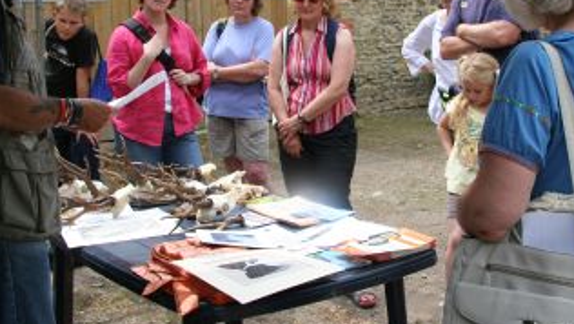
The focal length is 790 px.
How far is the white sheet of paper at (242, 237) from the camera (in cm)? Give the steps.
Edges: (188, 235), (294, 235)
True size ≈ 32.8 cm
Size in pixels = 294 − 188 = 106 px
Depth = focal length × true size / size in pixels = 790 × 32.8 / 106 = 244.5 cm
